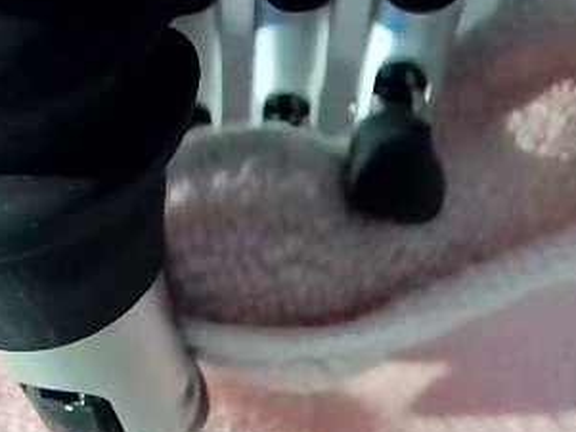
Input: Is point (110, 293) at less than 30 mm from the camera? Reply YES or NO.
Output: NO
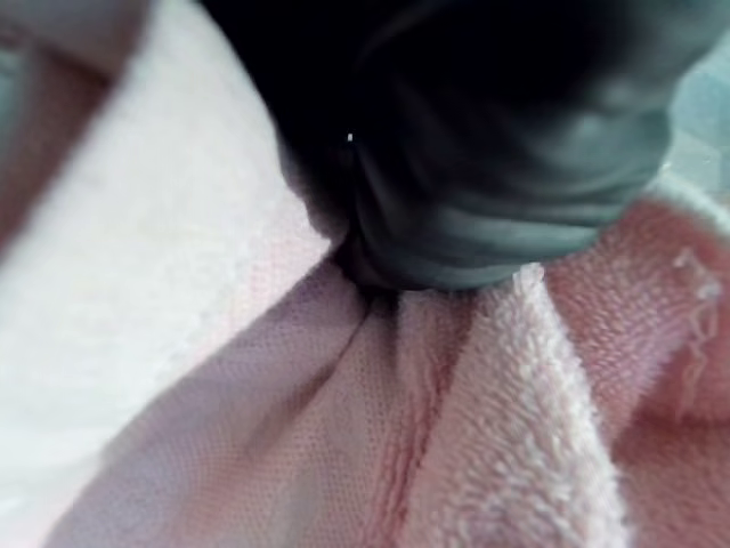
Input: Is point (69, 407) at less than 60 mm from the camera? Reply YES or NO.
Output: NO
